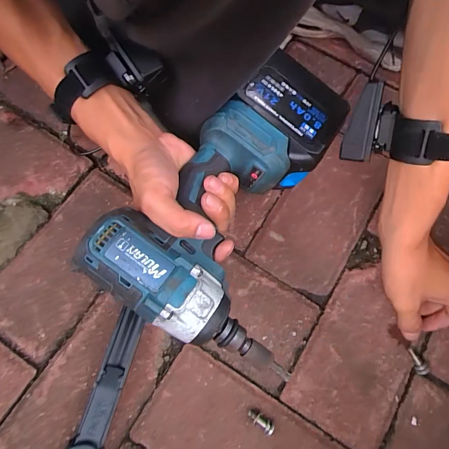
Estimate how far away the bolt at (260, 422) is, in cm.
36.2
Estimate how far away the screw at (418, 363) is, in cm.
38.6
